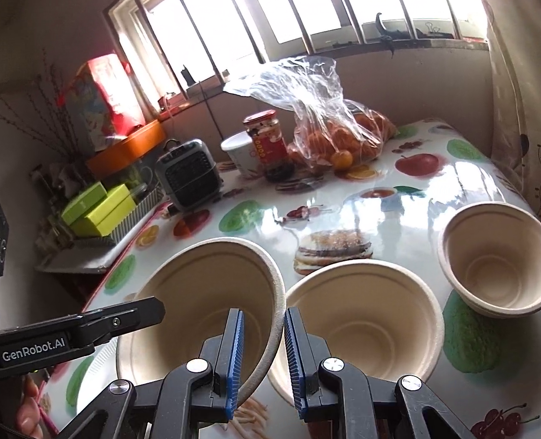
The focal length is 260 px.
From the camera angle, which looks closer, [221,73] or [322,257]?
[322,257]

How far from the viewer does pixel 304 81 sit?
0.474 m

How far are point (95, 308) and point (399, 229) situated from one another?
51.4 centimetres

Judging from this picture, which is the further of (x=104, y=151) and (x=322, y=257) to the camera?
(x=104, y=151)

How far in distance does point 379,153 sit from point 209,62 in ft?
1.853

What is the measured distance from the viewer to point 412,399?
0.175 ft

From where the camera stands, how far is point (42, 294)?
79.8 cm

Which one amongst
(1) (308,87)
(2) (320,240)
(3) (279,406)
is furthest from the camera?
(1) (308,87)

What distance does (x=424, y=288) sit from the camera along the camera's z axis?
0.159 m

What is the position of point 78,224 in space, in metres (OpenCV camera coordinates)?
(-0.576, -0.003, 0.617)

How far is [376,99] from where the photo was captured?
57.3 centimetres

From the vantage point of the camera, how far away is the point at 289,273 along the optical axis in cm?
29.3

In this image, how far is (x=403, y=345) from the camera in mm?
159

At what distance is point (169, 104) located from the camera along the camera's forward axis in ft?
2.566

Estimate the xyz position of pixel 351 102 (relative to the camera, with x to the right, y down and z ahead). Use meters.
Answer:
(0.168, -0.247, 0.480)

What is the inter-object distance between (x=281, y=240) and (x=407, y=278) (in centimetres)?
19.9

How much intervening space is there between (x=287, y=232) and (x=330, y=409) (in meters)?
0.301

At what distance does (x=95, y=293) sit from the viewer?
1.368 feet

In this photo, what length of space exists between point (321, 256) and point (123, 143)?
0.675 meters

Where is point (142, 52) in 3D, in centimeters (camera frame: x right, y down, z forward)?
(-46.2, -64.7, 72.9)

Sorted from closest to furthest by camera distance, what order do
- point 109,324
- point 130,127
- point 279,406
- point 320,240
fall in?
point 109,324, point 279,406, point 320,240, point 130,127

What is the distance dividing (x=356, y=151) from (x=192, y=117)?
0.564 m

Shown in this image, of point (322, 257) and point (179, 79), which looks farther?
point (179, 79)
